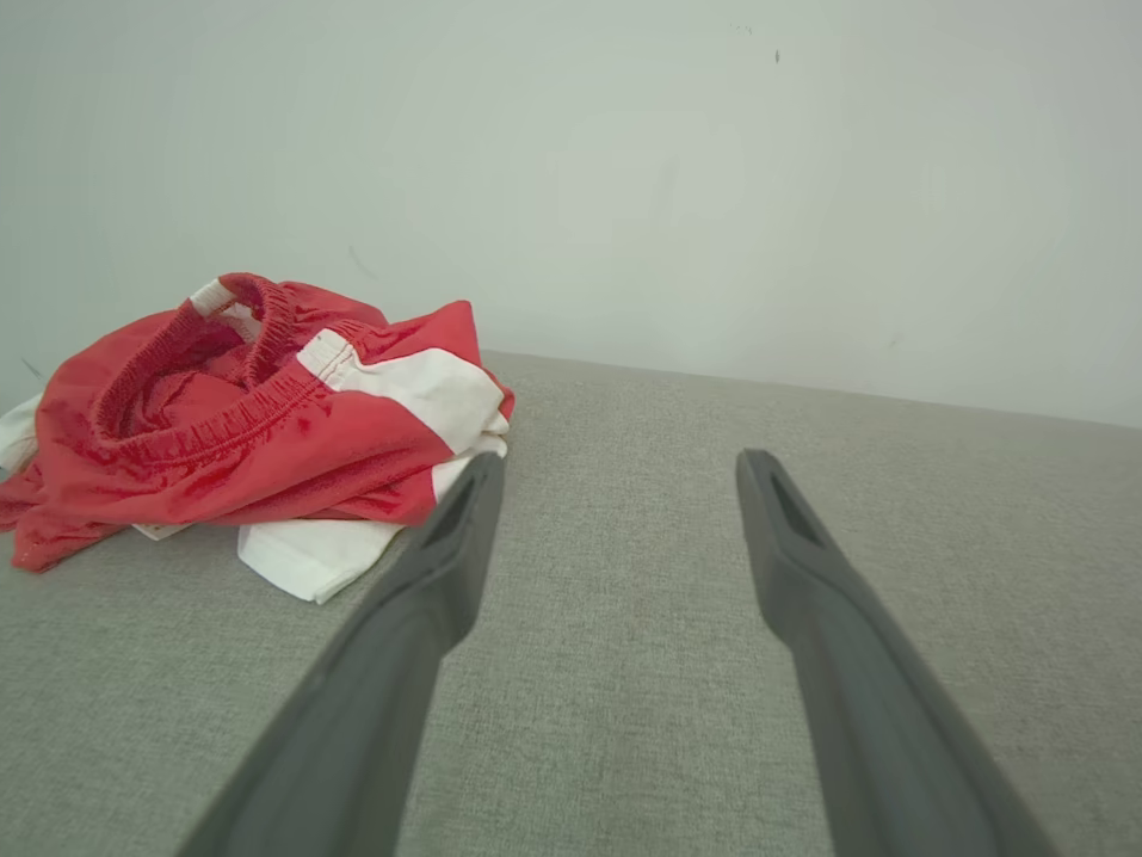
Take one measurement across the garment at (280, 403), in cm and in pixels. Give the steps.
Physical size ≈ 20.9 cm
Edges: (33, 436), (494, 376)
Size in pixels = √((494 − 33)² + (436 − 376)²) = 465 px
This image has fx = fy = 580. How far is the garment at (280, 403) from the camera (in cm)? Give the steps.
Depth = focal length × physical size ÷ size in pixels = 580 × 20.9 ÷ 465 = 26.1 cm
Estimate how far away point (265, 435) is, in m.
0.27
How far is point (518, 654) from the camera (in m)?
0.24
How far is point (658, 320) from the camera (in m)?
0.64
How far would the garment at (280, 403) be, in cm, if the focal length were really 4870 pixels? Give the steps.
Depth = focal length × physical size ÷ size in pixels = 4870 × 20.9 ÷ 465 = 218.9 cm
